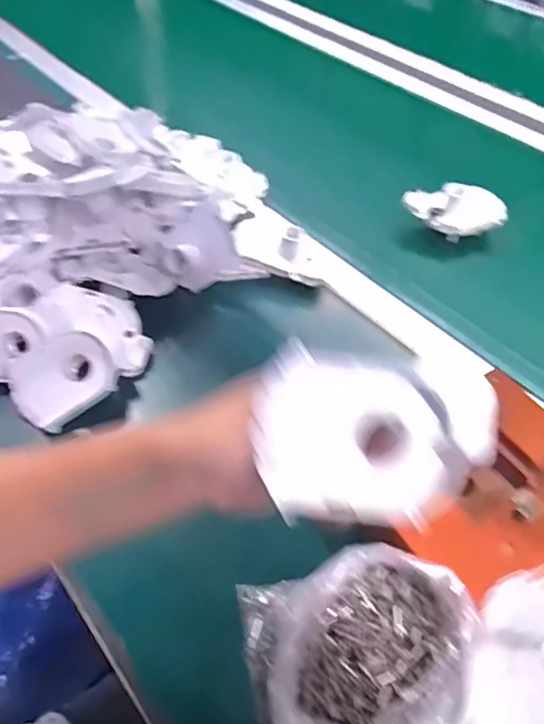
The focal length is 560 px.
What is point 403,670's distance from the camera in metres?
0.299

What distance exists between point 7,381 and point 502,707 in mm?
433

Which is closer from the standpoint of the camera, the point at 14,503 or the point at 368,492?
the point at 368,492

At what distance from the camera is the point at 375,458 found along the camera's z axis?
0.806 ft

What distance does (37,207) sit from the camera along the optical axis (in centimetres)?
51.6

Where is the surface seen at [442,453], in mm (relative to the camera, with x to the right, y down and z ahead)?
(74, 40, 242)

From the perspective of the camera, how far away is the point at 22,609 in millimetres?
591

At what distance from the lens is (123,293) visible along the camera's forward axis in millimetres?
528

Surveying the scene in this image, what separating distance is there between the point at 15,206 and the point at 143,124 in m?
0.192

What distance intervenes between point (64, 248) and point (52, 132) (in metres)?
0.129

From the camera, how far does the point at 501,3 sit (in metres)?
1.168

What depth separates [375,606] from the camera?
1.039ft

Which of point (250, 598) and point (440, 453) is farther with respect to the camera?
point (250, 598)

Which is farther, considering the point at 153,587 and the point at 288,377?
the point at 153,587

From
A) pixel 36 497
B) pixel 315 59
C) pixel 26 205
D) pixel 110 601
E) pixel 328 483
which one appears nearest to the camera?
pixel 328 483

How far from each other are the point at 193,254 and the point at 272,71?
899mm

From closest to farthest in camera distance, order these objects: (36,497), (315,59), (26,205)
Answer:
1. (36,497)
2. (26,205)
3. (315,59)

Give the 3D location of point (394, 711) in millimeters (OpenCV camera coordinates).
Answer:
(61, 174, 276)

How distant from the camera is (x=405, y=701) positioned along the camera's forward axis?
28.1 centimetres

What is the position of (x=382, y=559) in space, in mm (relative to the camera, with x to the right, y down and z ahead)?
(61, 110, 309)

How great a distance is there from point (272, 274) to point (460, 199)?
0.229 meters

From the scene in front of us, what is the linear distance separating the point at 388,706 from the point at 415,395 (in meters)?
0.160

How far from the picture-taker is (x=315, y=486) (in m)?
0.240
